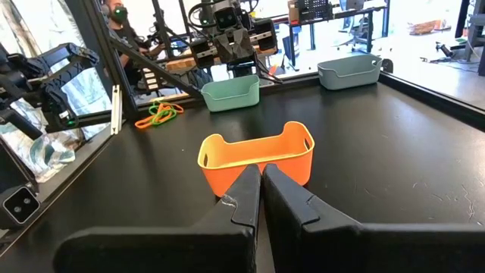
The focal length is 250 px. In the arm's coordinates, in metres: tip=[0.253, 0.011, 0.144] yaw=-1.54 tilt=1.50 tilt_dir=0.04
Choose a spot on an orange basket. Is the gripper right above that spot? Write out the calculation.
Orange basket: at (283, 150)
Spot straight below the gripper: below the image
Offset right in the image ≈ 0.037 m
Offset up in the image ≈ 0.254 m
Image right, in the arm's axes = (cos(yaw), sin(yaw)) = (cos(-1.54), sin(-1.54)) = (0.031, -1.000)
Image up, in the arm's axes = (-sin(yaw), cos(yaw)) = (1.000, 0.031)
Move = offset right × image right + offset up × image up = 0.037 × (0.031, -1.000) + 0.254 × (1.000, 0.031) = (0.255, -0.029) m
Goal = tip + move = (0.253, 0.011) + (0.255, -0.029) = (0.508, -0.018) m
Distance to move = √(0.255² + (-0.029)²) = 0.257 m
Lined up (within 0.02 m)? 0.257 ≥ 0.02, so no
